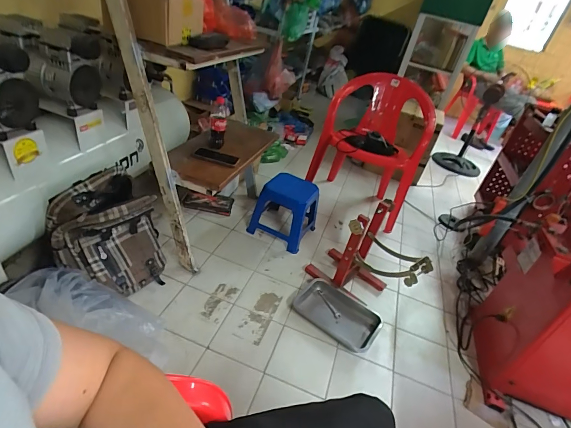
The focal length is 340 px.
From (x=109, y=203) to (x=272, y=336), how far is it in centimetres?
66.1

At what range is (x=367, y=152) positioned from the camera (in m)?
1.572

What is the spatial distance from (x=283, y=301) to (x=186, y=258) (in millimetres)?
399

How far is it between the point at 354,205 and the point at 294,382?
1.129 m

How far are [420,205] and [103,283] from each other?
1707 mm

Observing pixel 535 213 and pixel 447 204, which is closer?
pixel 535 213

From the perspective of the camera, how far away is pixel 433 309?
1.391 meters

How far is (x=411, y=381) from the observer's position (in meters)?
1.119

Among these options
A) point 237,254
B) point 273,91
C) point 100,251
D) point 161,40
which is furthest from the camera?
point 273,91

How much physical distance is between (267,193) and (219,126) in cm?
37.0

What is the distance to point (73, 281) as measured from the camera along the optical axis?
0.962m

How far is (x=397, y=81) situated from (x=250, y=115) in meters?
0.901

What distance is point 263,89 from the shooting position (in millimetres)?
2220

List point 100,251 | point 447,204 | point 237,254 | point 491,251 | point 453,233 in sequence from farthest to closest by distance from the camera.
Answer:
point 447,204 → point 453,233 → point 491,251 → point 237,254 → point 100,251

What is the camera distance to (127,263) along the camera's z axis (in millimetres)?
1112

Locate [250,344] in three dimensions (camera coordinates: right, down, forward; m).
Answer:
(-0.115, 0.427, 1.120)

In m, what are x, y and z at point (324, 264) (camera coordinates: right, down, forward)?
(0.172, 0.221, 1.507)

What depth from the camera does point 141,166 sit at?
1.305 m

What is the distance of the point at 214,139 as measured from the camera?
4.075 ft

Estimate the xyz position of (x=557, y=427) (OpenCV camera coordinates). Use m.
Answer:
(0.851, 0.668, 1.071)

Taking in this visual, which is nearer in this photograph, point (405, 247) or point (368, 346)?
point (368, 346)

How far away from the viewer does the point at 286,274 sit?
139.7 centimetres
